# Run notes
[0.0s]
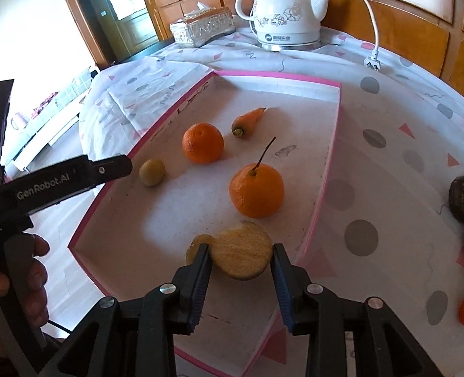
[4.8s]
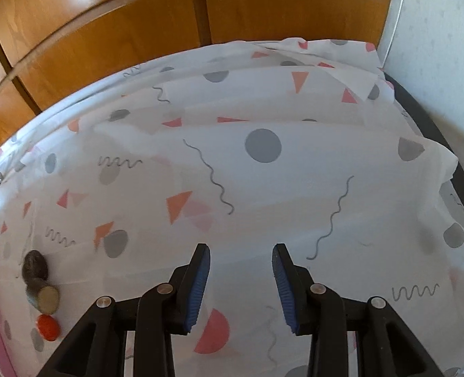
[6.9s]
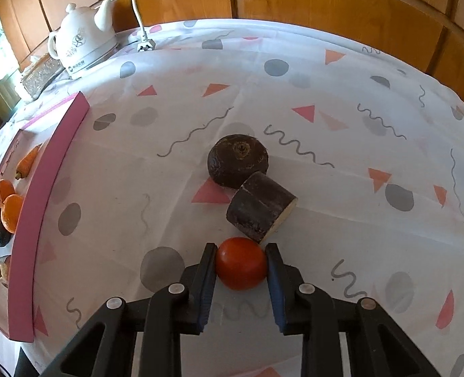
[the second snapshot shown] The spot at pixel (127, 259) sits 6 in from the camera.
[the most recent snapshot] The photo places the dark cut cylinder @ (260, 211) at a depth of 4 in.
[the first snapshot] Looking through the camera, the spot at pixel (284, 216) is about 6 in away.
